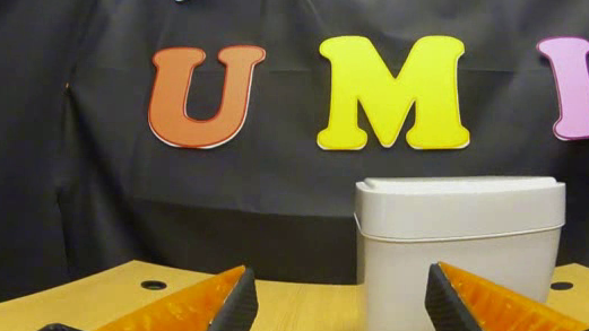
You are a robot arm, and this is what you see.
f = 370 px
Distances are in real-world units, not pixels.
How far are the spot at [234, 124] and the spot at [525, 46] from each other? A rough figure will do.
=> 70 cm
How far are the spot at [269, 167] and the spot at [404, 238] from each other? A rough figure will do.
=> 55 cm
How far are the spot at [149, 196] and the spot at [476, 123] from each other? A rough figure will do.
=> 77 cm
Could you figure out which of the spot at [476, 123] and the spot at [404, 238] is farther away?
=> The spot at [476, 123]
